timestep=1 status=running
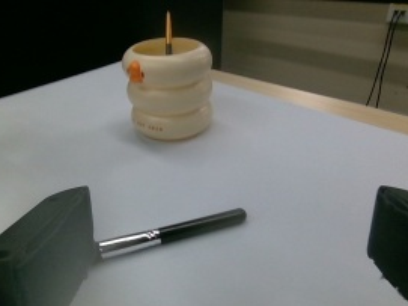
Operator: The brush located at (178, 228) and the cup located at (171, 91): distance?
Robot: 16.5cm.
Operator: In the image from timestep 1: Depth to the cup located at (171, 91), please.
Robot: 35.3cm.
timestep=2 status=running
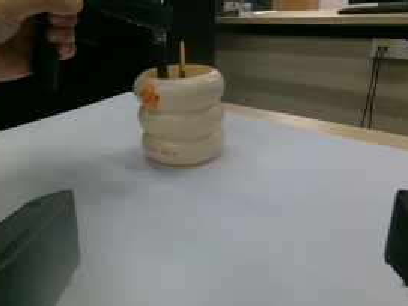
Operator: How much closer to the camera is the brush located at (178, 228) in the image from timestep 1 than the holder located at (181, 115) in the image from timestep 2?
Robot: 8.8cm.
